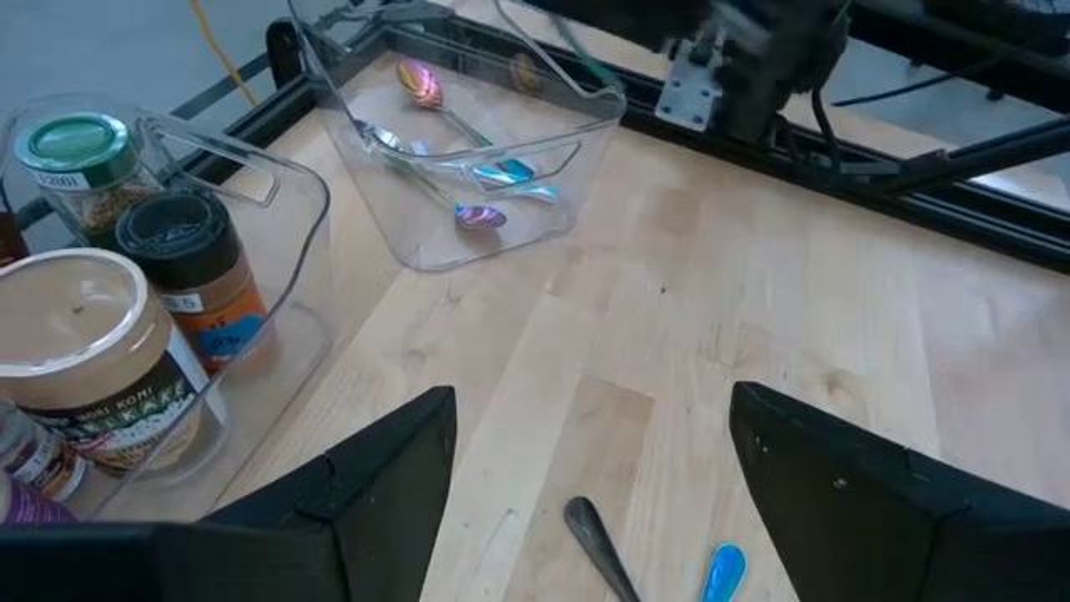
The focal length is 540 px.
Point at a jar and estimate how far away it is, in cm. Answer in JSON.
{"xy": [76, 151], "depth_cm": 24.6}
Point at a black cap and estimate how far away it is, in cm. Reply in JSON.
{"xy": [176, 234], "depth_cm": 23.5}
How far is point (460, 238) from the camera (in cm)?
37.2
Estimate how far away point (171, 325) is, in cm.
21.9
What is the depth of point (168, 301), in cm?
24.6
